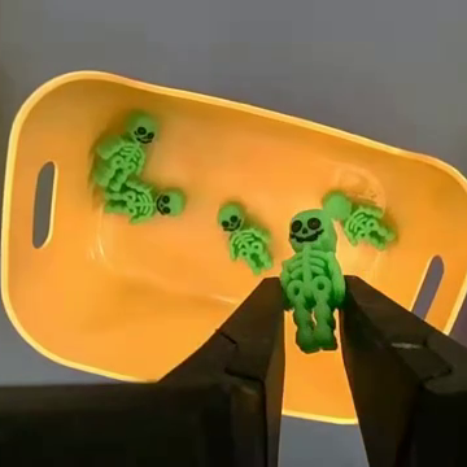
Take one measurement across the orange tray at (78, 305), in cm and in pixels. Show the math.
Real size ≈ 15.5 cm
Edges: (4, 201), (461, 305)
Size in the image = sqrt((461 - 4)^2 + (305 - 201)^2) = 469 px
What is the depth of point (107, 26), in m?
0.171
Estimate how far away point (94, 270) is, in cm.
18.9
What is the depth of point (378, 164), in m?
0.176
